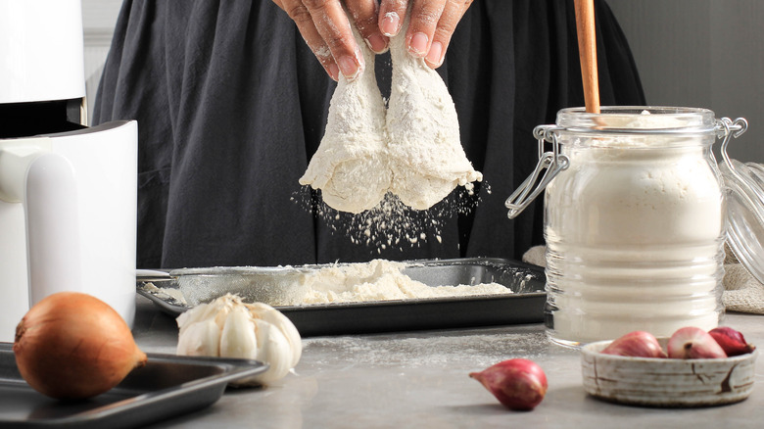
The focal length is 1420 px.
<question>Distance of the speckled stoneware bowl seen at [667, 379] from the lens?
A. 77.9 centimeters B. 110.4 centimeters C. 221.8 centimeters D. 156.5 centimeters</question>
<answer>A.</answer>
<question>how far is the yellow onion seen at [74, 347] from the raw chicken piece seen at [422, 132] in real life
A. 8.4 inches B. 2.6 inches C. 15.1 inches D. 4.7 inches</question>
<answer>C.</answer>
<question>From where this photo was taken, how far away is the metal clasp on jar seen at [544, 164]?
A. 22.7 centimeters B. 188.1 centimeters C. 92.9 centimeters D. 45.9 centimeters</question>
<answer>C.</answer>
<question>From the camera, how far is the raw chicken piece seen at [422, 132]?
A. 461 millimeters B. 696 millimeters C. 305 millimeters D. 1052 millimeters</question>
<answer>D.</answer>
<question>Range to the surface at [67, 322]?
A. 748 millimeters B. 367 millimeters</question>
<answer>A.</answer>
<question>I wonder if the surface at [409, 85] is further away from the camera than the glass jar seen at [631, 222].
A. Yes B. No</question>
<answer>A.</answer>
